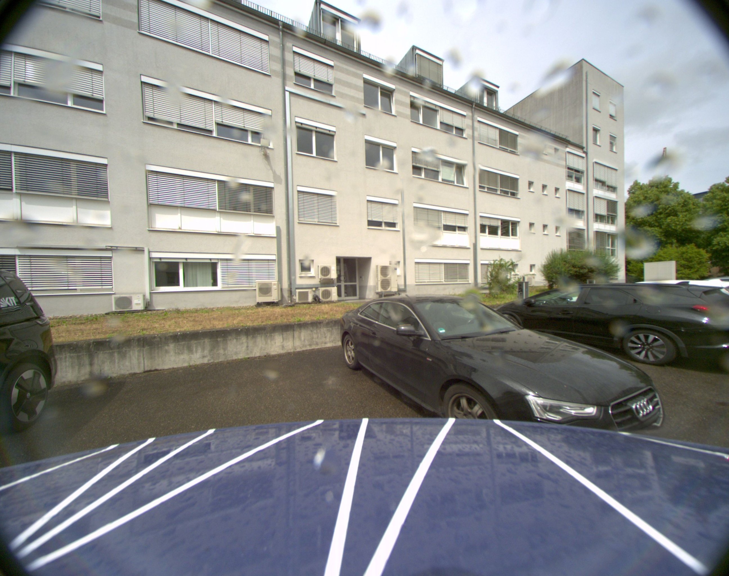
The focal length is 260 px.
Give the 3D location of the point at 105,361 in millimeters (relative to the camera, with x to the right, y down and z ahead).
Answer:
(-4485, 1218, 4405)

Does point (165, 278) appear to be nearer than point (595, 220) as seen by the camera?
Yes

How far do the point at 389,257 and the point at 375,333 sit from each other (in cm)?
981

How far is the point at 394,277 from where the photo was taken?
41.8 feet

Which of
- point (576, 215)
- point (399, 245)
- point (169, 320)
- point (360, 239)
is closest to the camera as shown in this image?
point (169, 320)

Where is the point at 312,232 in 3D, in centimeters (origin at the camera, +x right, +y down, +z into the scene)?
(-238, -263, 1151)

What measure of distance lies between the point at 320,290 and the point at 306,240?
233cm

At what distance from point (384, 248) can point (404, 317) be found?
9.90m

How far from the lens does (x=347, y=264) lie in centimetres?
1591

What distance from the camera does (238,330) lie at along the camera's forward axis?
5987 millimetres

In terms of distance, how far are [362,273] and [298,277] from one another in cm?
386

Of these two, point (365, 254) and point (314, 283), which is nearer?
point (314, 283)

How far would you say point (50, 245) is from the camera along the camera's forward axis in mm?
7893

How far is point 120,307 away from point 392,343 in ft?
32.2

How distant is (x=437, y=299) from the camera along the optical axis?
12326mm

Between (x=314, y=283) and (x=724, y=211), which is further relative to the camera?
(x=724, y=211)

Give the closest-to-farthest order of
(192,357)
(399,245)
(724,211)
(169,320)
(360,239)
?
(192,357), (169,320), (360,239), (399,245), (724,211)

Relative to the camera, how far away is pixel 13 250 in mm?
7522

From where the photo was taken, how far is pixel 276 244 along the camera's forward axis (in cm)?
1075

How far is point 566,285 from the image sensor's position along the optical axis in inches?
556

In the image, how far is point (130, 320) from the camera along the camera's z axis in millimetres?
7997

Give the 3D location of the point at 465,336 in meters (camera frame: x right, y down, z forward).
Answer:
(1.64, 0.75, 4.21)

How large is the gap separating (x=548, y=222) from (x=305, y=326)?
21095 mm
